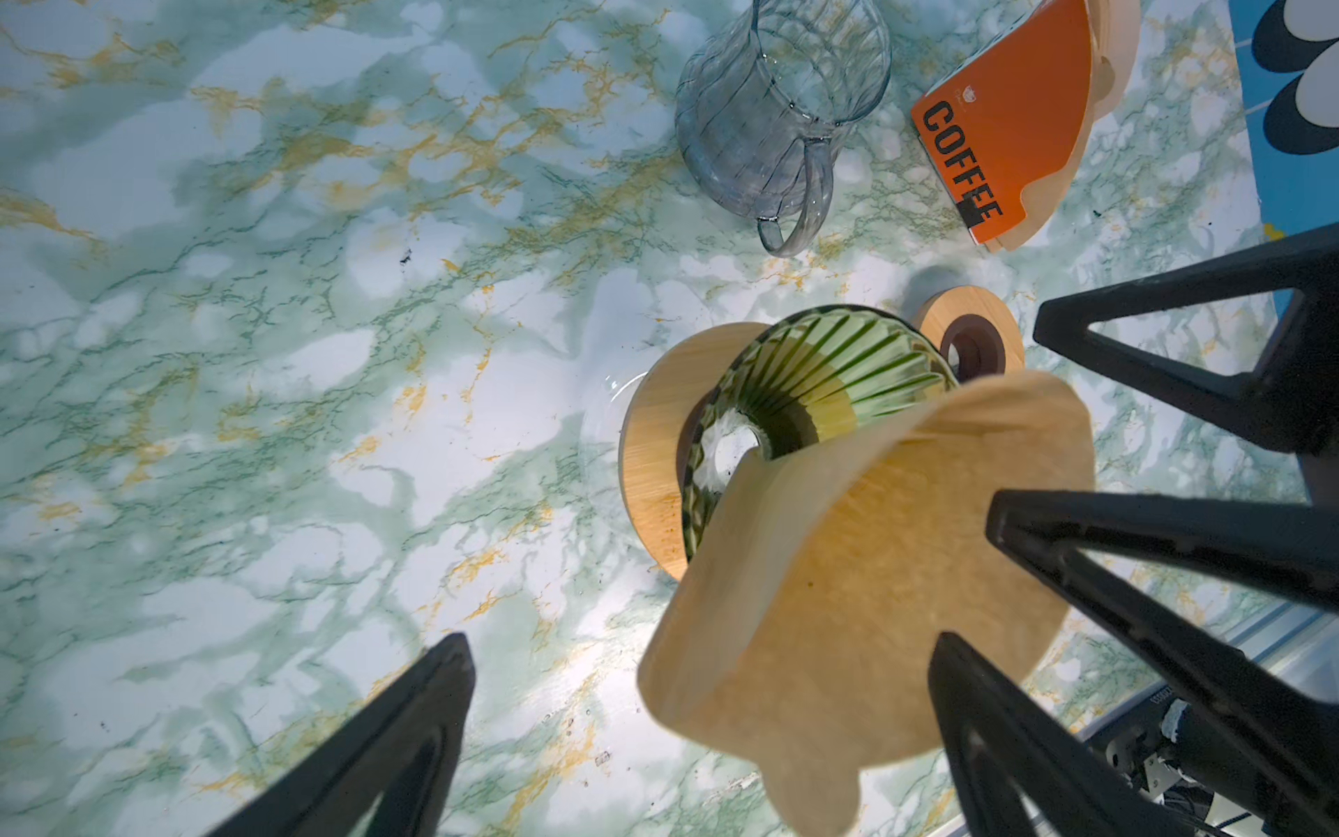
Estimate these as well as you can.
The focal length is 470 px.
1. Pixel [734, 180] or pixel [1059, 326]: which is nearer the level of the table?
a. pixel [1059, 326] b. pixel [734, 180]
b
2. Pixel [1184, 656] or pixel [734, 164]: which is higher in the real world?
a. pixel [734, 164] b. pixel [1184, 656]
b
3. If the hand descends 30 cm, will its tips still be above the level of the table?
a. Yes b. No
b
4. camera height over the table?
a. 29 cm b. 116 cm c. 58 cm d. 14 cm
a
